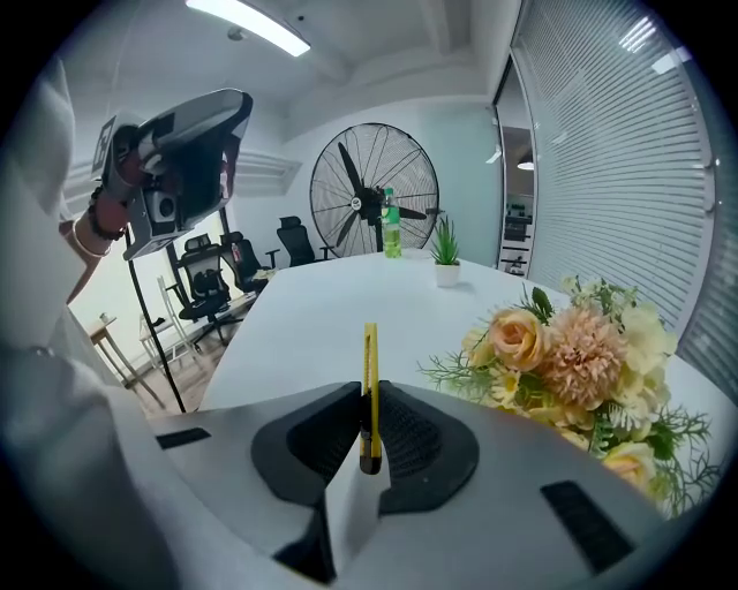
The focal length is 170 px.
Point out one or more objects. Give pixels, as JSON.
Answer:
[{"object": "thin yellow utility knife", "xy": [369, 391]}]

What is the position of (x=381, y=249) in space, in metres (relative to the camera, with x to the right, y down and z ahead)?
(0.060, -0.284, 1.042)

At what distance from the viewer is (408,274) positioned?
0.429 meters

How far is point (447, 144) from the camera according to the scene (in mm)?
1506

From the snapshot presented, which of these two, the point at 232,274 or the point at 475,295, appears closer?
the point at 475,295

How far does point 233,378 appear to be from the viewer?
16.2cm

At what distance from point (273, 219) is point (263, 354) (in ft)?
9.865

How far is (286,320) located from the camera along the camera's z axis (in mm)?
279

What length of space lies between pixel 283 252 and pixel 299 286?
7.663 feet

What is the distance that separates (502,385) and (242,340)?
1.054ft

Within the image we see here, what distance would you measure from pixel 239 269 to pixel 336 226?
1.658m

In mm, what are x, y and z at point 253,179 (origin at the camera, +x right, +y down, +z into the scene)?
(-1802, -1782, 2056)

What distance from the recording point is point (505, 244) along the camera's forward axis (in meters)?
1.854

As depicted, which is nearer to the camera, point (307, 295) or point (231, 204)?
point (307, 295)

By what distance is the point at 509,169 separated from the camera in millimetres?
1433

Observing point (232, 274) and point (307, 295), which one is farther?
point (232, 274)

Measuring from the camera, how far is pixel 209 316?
5.002ft

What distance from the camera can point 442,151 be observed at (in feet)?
5.128
